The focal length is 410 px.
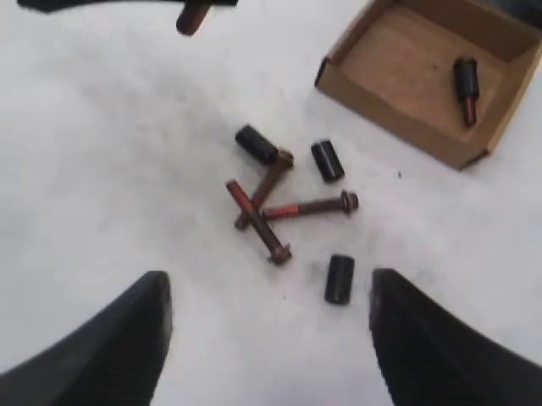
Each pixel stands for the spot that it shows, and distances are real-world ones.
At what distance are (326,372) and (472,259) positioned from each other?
148 millimetres

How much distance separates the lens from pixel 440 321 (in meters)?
0.09

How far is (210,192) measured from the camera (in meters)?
0.32

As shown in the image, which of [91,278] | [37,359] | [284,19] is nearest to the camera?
[37,359]

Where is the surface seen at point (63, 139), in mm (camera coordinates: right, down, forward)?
(-159, -35, 321)

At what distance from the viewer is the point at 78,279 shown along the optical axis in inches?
11.31

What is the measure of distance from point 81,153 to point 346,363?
249 mm

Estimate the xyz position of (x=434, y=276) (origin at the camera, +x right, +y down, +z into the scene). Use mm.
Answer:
(127, 71, 325)

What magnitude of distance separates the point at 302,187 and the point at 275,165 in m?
0.03

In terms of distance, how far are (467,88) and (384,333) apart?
0.33m

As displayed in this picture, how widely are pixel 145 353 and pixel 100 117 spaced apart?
27.5 centimetres

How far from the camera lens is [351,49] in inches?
15.35

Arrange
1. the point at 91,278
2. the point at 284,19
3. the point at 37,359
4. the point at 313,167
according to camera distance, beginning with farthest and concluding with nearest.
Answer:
the point at 284,19 → the point at 313,167 → the point at 91,278 → the point at 37,359

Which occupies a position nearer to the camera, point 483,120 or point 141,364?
point 141,364

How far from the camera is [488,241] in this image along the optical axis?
34.2cm

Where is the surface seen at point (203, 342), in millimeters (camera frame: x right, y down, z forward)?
(-46, 107, 284)

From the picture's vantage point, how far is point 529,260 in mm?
342

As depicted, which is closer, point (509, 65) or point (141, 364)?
point (141, 364)

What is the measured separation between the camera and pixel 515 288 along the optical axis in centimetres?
33.2

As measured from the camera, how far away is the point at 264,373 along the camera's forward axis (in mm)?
284

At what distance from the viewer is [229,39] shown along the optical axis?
380 millimetres

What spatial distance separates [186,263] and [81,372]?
235 millimetres
